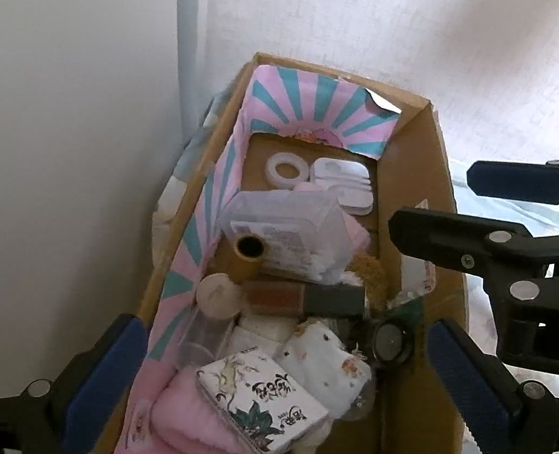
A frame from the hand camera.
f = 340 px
I'd like to know the distance between the point at (339, 148) and the point at (262, 89). [metres]
Answer:
0.103m.
How far are the point at (540, 141) and the point at (265, 65) from each other, in metres?
Answer:
0.288m.
Find the real distance, not the image one, between the point at (295, 26) and the point at (200, 96). [metres]
Answer:
0.120m.
Tell me the distance from the viewpoint to the point at (200, 96). [metres]
Answer:
0.319m.
Tell me if the point at (339, 148) is nearer to the camera than 0.2m. Yes or no?
Answer:
No.
Looking at this photo, what's the depth of the point at (262, 89), in metres?
Answer:
0.283m.
How far away does the point at (540, 141) sit from the point where this was shot, in metres?
Answer:
0.267m.
